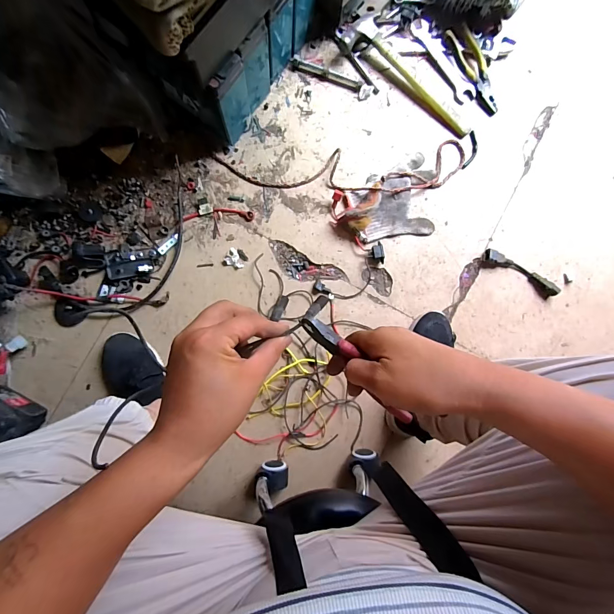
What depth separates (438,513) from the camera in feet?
1.194

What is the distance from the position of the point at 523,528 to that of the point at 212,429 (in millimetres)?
303

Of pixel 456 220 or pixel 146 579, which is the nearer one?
pixel 146 579

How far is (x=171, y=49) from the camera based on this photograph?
42.0 centimetres

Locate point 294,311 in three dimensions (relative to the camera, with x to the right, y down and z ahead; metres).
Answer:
(-0.026, 0.010, 0.692)

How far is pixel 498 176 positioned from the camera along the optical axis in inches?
29.09

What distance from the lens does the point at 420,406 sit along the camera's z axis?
0.246 metres

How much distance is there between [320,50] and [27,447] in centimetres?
83.3

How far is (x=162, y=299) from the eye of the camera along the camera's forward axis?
66.2cm

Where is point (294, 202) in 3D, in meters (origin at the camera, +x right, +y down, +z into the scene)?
(-0.026, -0.214, 0.702)

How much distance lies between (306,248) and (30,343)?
0.554 metres

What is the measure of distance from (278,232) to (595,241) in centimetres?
67.3

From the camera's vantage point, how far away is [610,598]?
0.292 metres

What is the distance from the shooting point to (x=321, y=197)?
0.707 m

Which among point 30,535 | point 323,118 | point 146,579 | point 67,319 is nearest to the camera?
point 30,535

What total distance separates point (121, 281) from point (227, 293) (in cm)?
20.2

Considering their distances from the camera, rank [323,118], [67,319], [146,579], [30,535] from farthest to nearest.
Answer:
[323,118] > [67,319] > [146,579] > [30,535]

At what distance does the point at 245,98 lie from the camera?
0.631m

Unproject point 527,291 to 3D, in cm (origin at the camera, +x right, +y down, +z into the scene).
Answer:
(46.9, -3.4, 72.9)

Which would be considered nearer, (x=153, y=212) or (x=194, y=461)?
(x=194, y=461)

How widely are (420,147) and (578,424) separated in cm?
65.9

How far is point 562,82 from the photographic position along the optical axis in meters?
0.753

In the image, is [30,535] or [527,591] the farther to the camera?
[527,591]
